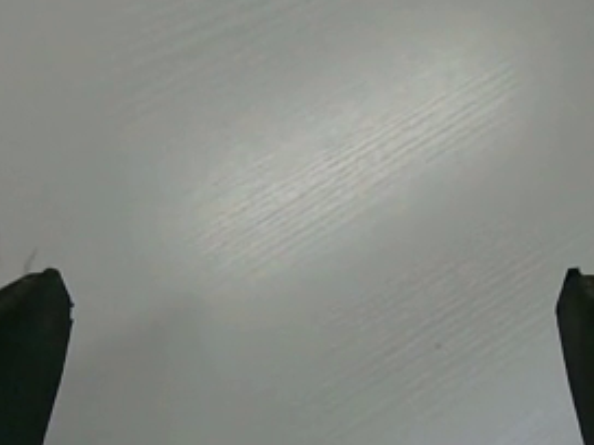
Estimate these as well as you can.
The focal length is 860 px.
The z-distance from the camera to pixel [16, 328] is 13.2 cm.
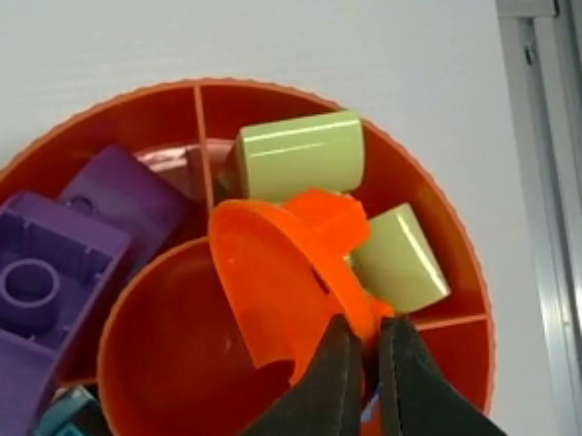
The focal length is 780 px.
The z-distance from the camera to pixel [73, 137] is 21.1 cm.
